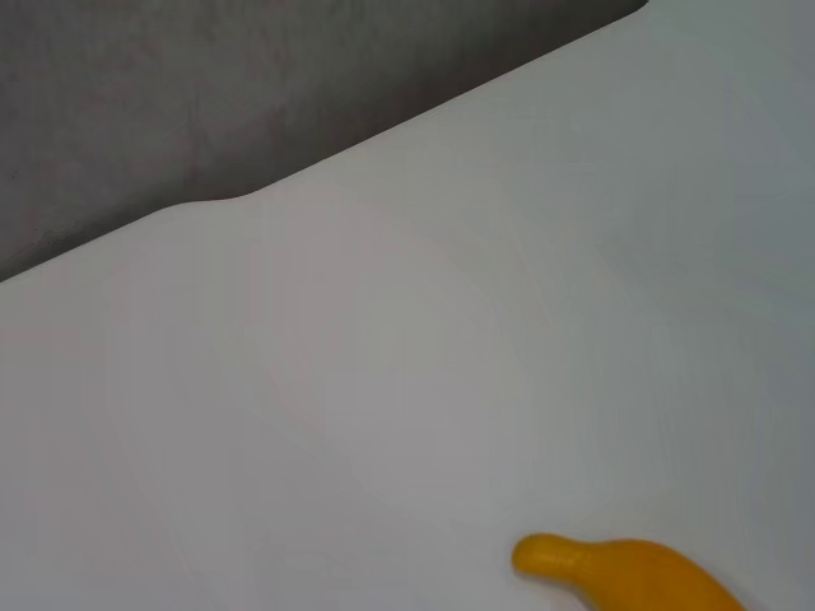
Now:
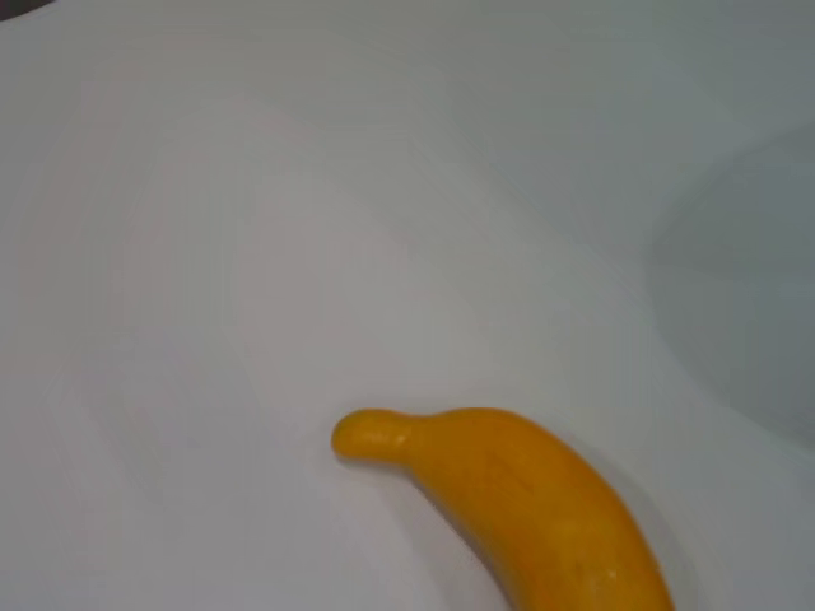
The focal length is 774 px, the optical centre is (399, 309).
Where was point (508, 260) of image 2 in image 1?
[656, 414]
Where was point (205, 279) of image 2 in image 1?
[406, 417]
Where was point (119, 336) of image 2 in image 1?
[341, 461]
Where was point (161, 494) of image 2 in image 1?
[378, 592]
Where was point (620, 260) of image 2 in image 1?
[754, 420]
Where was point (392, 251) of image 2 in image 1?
[557, 401]
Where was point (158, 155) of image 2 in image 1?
[366, 314]
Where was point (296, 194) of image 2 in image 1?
[475, 349]
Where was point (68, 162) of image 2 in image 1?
[296, 316]
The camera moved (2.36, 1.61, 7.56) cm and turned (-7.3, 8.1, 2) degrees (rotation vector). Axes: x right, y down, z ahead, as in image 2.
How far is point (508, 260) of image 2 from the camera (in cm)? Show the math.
Same point in image 1: (656, 414)
Lens distortion: small
With the camera's turn undone = (656, 414) rotated by (7.3, -8.1, -2) degrees = (539, 306)
Shift in y = 306 − 260 = 46 px
Pixels from centre = 306 − 309 = -3 px
Depth = (focal length × move down − pixels from centre × move ahead) ÷ shift = (774 × 1.61 − (-3) × 7.56) ÷ 46 = (1246.14 − (-22.68)) ÷ 46 = 1268.82 ÷ 46 = 27.6 cm
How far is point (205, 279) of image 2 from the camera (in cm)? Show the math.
Same point in image 1: (406, 417)
Lens distortion: small
With the camera's turn undone = (406, 417) rotated by (7.3, -8.1, -2) degrees = (298, 320)
Shift in x = 298 − 205 = 93 px
Pixels from centre = 298 − 399 = -101 px
Depth = (focal length × move right − pixels from centre × move ahead) ÷ shift = (774 × 2.36 − (-101) × 7.56) ÷ 93 = (1826.64 − (-763.56)) ÷ 93 = 2590.2 ÷ 93 = 27.9 cm
